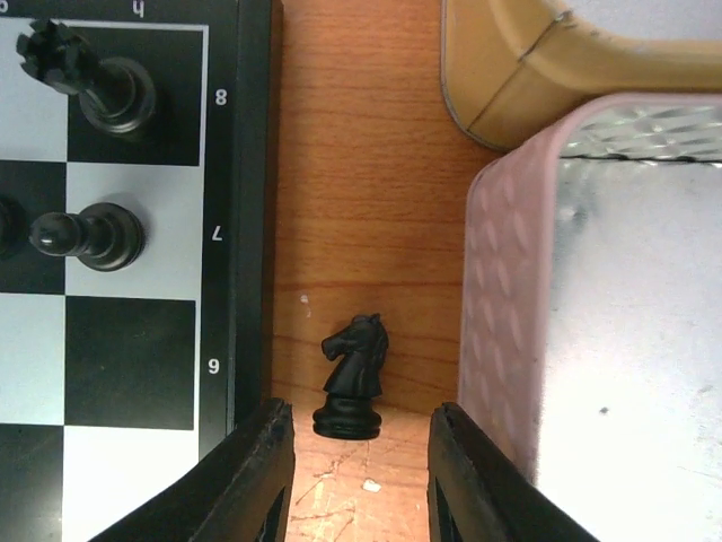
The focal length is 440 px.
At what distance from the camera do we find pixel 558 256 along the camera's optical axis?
0.381 ft

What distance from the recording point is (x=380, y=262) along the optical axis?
120mm

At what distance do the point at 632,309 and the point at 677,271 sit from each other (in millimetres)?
16

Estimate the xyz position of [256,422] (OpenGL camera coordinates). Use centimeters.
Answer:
(-1.8, -2.7, -7.6)

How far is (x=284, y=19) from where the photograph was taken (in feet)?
0.384

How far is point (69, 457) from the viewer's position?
10.6 cm

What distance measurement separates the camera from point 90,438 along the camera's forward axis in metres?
0.106

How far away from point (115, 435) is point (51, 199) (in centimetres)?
5.8

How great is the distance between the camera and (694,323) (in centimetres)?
11.7

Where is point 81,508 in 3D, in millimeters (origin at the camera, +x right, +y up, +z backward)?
(-68, -58, -106)

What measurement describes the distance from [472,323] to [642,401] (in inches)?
2.13

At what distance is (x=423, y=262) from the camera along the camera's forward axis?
12.0 cm

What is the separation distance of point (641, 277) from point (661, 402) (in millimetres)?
34

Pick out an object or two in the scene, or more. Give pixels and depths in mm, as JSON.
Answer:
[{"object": "rook", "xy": [103, 85], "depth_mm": 86}, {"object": "pink tin", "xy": [496, 340], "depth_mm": 89}, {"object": "pawn", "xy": [85, 237], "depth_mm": 89}, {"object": "black knight", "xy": [352, 378], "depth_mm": 113}]

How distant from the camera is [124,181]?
103mm
